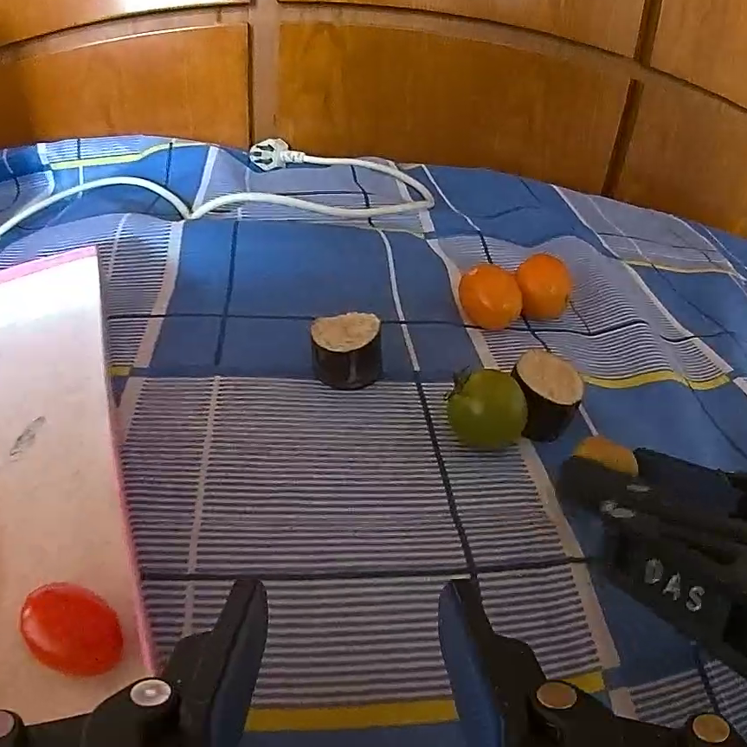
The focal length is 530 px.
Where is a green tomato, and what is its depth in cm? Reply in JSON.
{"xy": [486, 408], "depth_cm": 20.2}
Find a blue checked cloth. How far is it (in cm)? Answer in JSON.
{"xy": [347, 499], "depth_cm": 19.4}
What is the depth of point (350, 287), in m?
0.296
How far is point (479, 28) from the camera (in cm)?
37.1
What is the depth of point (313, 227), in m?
0.326
